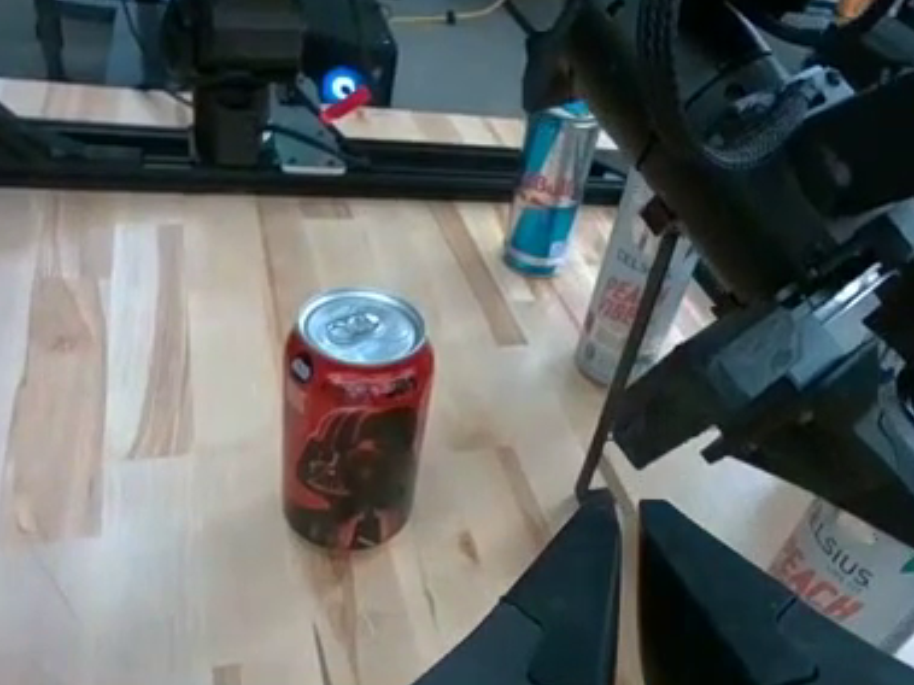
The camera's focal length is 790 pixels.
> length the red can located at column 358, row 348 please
approx. 0.126 metres
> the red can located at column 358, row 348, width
approx. 0.059 metres
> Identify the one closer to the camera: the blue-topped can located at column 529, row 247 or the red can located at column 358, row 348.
the red can
